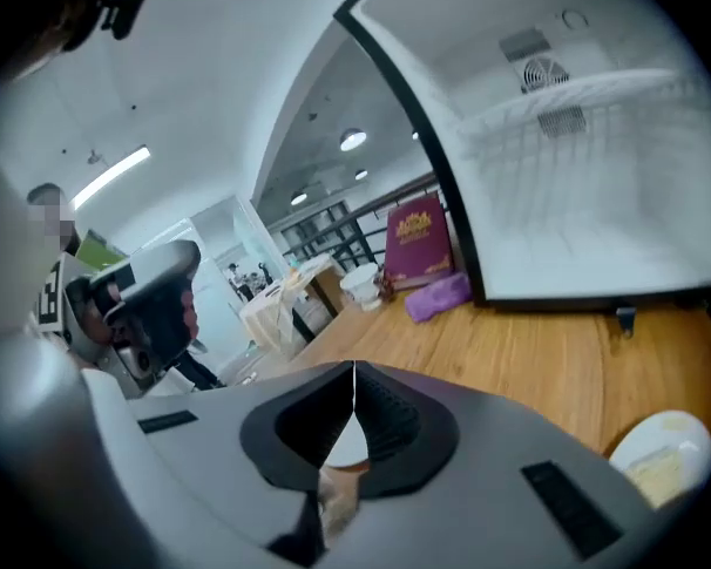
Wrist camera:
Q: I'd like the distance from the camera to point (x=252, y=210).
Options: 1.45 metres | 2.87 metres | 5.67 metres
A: 2.87 metres
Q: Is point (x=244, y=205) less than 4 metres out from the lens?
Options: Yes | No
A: Yes
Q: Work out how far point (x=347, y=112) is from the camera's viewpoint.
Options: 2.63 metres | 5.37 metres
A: 2.63 metres
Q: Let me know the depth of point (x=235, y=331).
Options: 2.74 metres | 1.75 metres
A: 2.74 metres
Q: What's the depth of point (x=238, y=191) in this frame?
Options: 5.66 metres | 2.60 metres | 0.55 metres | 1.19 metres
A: 2.60 metres
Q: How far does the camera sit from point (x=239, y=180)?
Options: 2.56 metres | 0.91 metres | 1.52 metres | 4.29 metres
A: 2.56 metres
